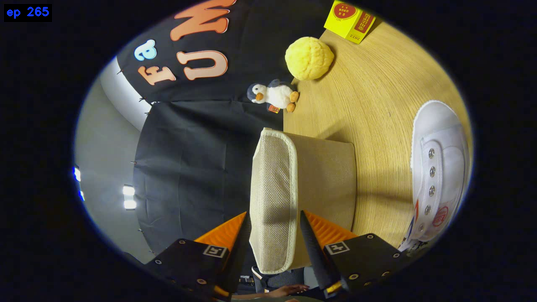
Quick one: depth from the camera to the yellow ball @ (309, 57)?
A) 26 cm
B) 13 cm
A) 26 cm
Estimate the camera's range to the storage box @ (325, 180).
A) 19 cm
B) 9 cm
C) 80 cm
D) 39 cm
A) 19 cm
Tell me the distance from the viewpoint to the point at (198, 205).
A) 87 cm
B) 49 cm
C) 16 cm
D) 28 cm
A) 87 cm
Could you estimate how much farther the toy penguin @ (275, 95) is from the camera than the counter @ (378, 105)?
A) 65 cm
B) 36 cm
B) 36 cm
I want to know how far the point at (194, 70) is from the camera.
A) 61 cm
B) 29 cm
A) 61 cm
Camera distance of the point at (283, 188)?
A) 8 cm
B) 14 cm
B) 14 cm
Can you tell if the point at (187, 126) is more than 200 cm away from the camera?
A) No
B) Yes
A) No
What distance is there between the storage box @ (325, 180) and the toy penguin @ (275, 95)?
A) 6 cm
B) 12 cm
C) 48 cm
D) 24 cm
C) 48 cm
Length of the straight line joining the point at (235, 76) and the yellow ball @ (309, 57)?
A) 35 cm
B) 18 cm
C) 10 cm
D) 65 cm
D) 65 cm
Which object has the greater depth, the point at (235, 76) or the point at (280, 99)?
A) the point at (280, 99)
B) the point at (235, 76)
B) the point at (235, 76)
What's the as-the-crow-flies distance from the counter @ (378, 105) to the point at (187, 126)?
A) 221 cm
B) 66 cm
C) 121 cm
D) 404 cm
C) 121 cm
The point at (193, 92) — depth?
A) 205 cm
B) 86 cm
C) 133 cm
B) 86 cm
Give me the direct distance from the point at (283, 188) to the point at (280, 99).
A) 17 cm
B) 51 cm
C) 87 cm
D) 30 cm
B) 51 cm
